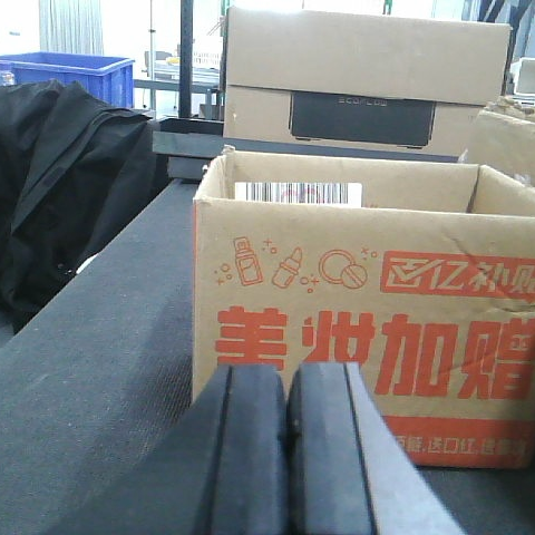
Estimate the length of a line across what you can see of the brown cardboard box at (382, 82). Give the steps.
True size ≈ 48.0 cm
Opposite edges: (225, 72), (499, 91)
Size in the image = √((499 - 225)² + (91 - 72)²) = 275 px
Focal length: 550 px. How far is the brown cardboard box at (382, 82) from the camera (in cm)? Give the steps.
Distance from the camera = focal length × true size / size in the image = 550 × 48.0 / 275 = 96.0 cm
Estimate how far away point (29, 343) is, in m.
0.466
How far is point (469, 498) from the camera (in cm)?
32.2
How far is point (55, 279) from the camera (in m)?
1.175
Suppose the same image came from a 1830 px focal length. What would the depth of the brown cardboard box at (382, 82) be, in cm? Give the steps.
Distance from the camera = focal length × true size / size in the image = 1830 × 48.0 / 275 = 319.4 cm
